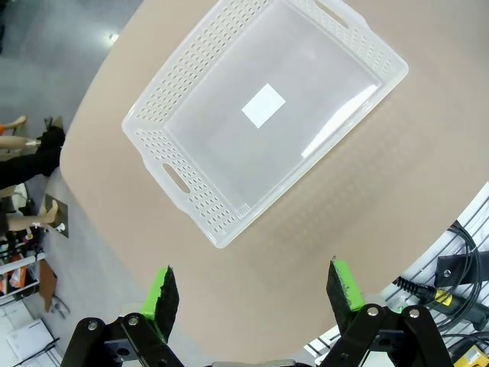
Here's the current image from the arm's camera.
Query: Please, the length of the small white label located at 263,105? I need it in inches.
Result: 2.0 in.
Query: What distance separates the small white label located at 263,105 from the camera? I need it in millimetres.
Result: 346 mm.
